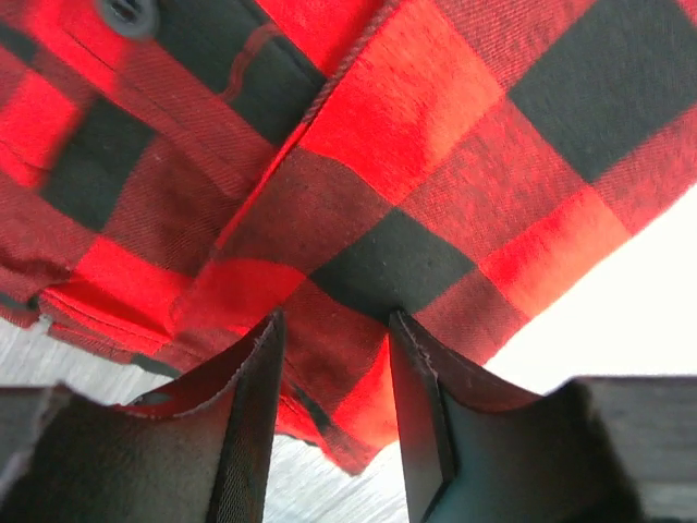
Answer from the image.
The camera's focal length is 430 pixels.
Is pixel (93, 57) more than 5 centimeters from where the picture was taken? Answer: yes
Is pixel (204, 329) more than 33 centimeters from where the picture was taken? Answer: no
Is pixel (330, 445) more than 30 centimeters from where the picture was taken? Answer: no
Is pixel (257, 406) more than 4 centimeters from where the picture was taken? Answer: yes
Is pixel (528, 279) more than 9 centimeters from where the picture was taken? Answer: yes
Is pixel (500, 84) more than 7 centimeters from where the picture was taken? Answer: yes
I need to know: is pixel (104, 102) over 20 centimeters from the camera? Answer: no
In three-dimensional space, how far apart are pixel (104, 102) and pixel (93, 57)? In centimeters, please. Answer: 1.2
